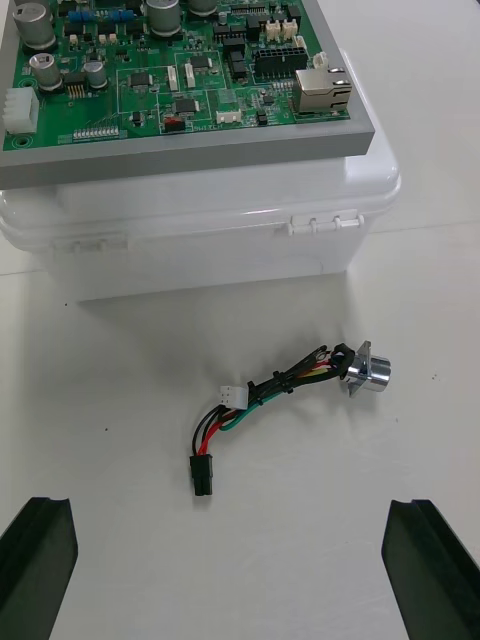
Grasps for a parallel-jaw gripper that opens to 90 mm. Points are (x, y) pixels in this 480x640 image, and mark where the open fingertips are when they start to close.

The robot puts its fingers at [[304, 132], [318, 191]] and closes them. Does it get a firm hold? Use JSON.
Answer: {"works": false, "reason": "misses"}

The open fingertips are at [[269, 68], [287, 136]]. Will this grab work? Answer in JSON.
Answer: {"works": false, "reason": "misses"}

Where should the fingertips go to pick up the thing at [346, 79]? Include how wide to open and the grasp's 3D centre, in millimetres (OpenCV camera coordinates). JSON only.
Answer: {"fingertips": [[316, 65], [323, 139]], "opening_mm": 57, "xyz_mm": [44, -114, 200]}

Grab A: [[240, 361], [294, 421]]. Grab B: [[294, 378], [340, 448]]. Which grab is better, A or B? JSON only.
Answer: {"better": "A", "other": "finger_hits_object"}

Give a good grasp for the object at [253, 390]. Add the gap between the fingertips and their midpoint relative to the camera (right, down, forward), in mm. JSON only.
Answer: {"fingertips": [[254, 364], [284, 414]], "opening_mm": 43, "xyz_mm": [26, 50, 294]}

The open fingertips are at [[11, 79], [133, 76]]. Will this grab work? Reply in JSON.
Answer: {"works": true}

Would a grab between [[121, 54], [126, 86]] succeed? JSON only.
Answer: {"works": false, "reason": "misses"}

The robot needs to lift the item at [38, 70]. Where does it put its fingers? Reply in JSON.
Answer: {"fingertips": [[69, 99], [74, 61]]}

